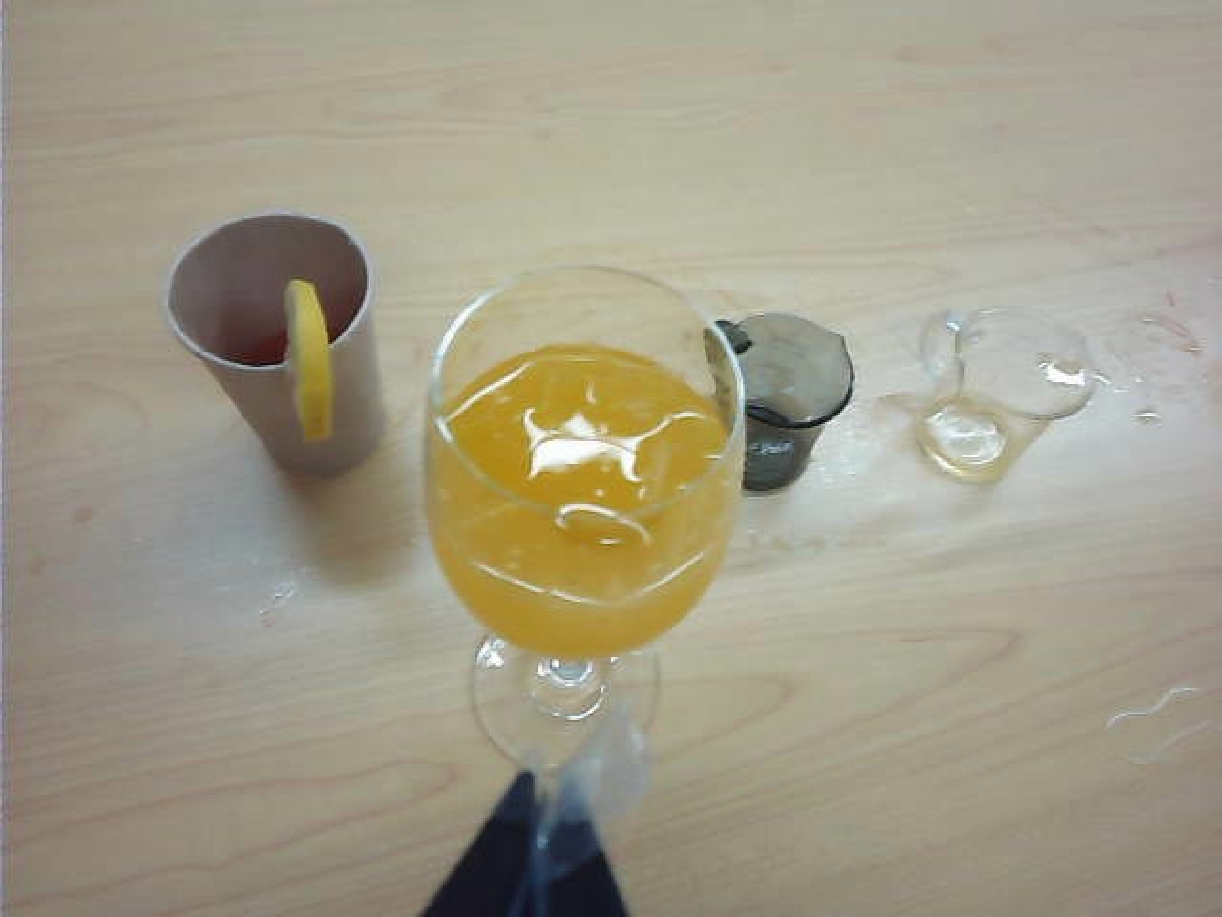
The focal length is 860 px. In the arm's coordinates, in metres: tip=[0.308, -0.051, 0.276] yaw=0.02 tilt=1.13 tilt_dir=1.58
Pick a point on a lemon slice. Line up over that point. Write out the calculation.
Lemon slice: at (306, 362)
Spot straight below the gripper: below the image
Error right in the image ≈ -0.090 m
Error up in the image ≈ 0.157 m
Image right, in the arm's axes = (cos(yaw), sin(yaw)) = (cos(0.02), sin(0.02)) = (1.000, 0.020)
Image up, in the arm's axes = (-sin(yaw), cos(yaw)) = (-0.020, 1.000)
Move = error right × image right + error up × image up = -0.090 × (1.000, 0.020) + 0.157 × (-0.020, 1.000) = (-0.093, 0.155) m
Target = tip + move = (0.308, -0.051) + (-0.093, 0.155) = (0.215, 0.104) m
Distance to move = √((-0.093)² + 0.155²) = 0.181 m
Lined up already (within 0.02 m)? 0.181 ≥ 0.02, so no
